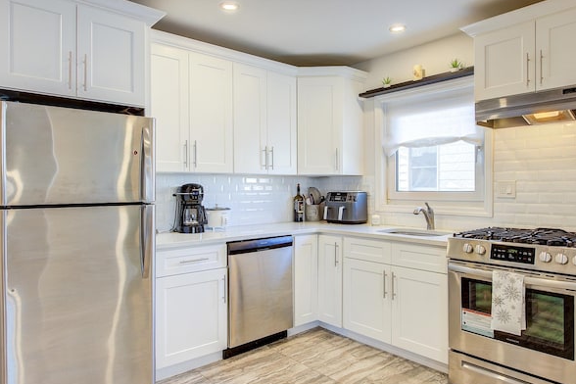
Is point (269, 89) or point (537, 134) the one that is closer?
point (537, 134)

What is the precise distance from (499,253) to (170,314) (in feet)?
6.71

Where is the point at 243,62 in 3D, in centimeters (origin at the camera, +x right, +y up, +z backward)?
(-37, 107, -332)

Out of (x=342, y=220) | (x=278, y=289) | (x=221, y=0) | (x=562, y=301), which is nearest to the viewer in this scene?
(x=562, y=301)

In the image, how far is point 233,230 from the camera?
127 inches

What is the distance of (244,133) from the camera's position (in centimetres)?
334

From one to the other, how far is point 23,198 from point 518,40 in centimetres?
295

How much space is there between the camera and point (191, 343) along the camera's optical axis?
271cm

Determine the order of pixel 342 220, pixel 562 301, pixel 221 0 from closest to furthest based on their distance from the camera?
pixel 562 301, pixel 221 0, pixel 342 220

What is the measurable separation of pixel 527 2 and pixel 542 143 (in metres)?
0.94

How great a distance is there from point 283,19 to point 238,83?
646 millimetres

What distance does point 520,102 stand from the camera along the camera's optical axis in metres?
2.46

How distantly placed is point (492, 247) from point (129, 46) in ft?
7.95

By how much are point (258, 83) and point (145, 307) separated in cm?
201

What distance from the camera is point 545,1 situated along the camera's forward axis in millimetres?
2387

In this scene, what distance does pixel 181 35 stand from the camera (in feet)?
10.8

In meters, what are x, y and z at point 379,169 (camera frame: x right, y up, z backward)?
(0.87, 0.21, -3.78)

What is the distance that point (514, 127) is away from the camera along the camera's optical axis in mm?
2838

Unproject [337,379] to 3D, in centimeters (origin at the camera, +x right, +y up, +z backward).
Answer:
(33, -124, -264)

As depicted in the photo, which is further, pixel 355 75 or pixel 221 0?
pixel 355 75

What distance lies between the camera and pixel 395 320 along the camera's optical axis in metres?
2.91

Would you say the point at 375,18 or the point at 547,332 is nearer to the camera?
the point at 547,332

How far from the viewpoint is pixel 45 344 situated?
2027mm
